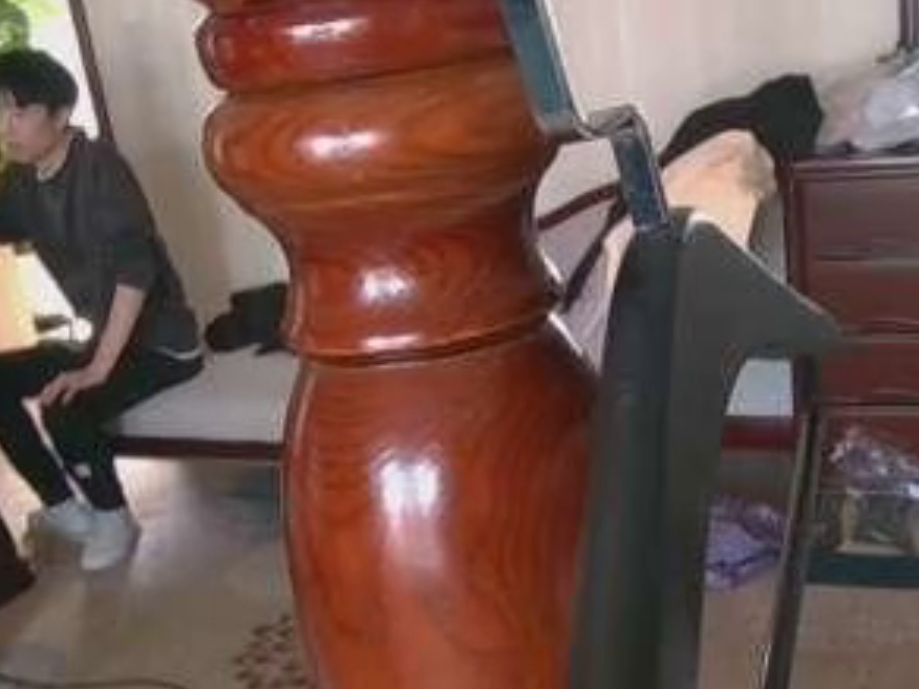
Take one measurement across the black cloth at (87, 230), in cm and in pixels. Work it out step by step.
Physical span ~ 37.2 cm
Opposite edges: (61, 288), (121, 156)
Span in pixels = sqrt((121 - 61)**2 + (288 - 156)**2) = 145 px
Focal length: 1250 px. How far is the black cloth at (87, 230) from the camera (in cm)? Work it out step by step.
Distance from the camera = focal length * physical span / span in pixels = 1250 * 37.2 / 145 = 320.7 cm
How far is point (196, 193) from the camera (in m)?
3.863
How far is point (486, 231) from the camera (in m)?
0.250
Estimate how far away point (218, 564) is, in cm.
317.0
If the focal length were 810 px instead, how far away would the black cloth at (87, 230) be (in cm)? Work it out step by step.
Distance from the camera = focal length * physical span / span in pixels = 810 * 37.2 / 145 = 207.8 cm
